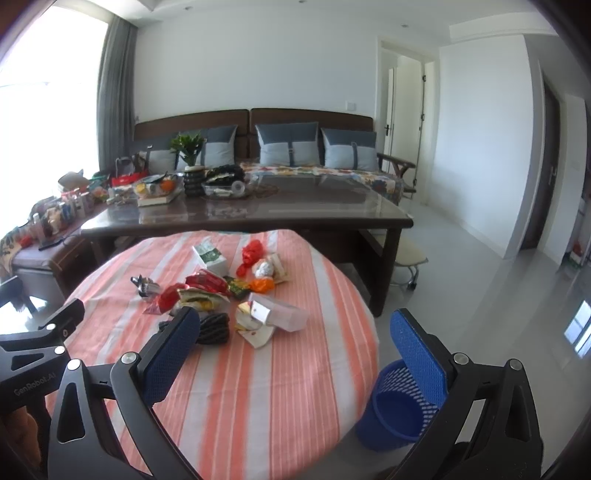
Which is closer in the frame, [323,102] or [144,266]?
[144,266]

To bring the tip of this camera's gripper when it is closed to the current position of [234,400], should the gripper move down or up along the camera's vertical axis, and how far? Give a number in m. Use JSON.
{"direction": "down", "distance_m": 0.160}

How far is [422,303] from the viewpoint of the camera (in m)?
1.01

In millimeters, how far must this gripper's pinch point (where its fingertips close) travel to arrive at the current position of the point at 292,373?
200

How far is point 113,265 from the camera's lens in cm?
46.0

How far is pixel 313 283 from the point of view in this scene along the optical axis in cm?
44.4

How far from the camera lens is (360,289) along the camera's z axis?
1.09 meters

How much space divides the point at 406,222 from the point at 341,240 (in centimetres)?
38.6

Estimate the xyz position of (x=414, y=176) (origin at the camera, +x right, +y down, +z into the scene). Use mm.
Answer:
(1621, -906, 2637)

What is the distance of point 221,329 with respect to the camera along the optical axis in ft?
0.98

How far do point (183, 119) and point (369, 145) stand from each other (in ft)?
6.04

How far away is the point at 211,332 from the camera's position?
291mm

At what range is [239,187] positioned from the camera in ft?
2.72

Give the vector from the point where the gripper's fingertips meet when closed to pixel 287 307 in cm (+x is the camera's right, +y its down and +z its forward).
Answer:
(-1.0, 5.2, 18.7)

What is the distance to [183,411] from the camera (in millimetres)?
203

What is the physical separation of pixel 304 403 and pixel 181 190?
0.99 meters

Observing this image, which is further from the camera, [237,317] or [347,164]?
[347,164]

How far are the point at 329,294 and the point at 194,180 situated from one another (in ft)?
2.46

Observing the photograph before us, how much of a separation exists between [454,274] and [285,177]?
126.0cm

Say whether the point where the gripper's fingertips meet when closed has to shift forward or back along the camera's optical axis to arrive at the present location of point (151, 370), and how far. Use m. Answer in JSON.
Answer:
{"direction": "back", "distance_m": 0.067}

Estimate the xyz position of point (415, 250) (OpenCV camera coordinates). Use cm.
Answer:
(64.3, 3.1, 107.8)

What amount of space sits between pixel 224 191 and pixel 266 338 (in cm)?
64.4

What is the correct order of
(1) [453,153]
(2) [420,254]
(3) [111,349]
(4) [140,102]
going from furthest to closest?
1. (1) [453,153]
2. (4) [140,102]
3. (2) [420,254]
4. (3) [111,349]

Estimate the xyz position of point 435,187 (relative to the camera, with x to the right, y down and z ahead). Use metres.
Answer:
(1.758, -0.709, 2.369)

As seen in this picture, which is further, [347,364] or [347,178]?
[347,178]

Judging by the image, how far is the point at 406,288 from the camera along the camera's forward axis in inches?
43.88

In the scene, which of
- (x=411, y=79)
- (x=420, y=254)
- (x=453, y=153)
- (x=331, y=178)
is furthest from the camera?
(x=411, y=79)
